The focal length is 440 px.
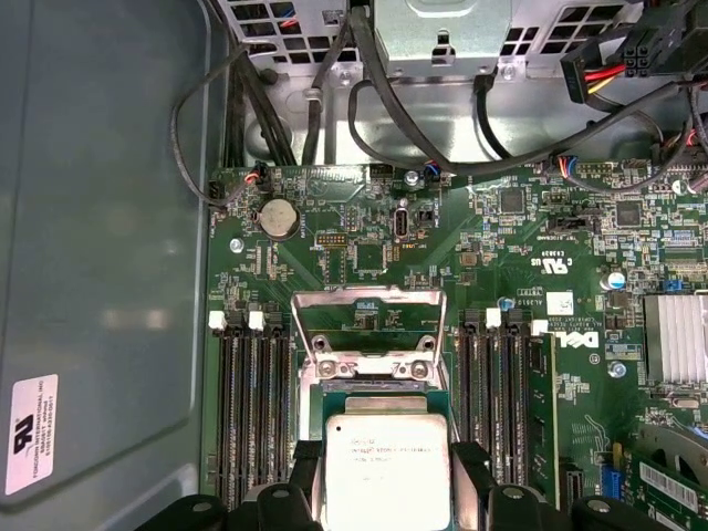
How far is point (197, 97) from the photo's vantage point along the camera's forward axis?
22.6cm

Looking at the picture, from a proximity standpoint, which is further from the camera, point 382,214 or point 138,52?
point 382,214

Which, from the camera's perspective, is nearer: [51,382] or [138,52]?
[51,382]

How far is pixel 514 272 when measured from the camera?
0.736ft

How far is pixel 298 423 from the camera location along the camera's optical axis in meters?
0.224

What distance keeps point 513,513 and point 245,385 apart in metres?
0.162

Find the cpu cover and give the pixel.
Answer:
[370, 293]

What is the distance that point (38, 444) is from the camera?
126 millimetres

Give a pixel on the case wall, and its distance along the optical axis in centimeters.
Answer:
(101, 220), 15.2 centimeters

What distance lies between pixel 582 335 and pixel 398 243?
10.3 cm

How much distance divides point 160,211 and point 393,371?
5.21 inches

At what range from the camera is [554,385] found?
185mm

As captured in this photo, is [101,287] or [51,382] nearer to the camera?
[51,382]

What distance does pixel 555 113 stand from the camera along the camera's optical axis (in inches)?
9.58

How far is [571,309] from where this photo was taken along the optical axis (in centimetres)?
22.0

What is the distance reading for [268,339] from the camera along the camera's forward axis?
228 mm

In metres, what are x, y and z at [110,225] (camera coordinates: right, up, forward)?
(-0.088, 0.017, 0.157)

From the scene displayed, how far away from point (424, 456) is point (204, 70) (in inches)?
8.68

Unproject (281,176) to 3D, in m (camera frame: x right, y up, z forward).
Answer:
(-0.040, 0.052, 0.240)
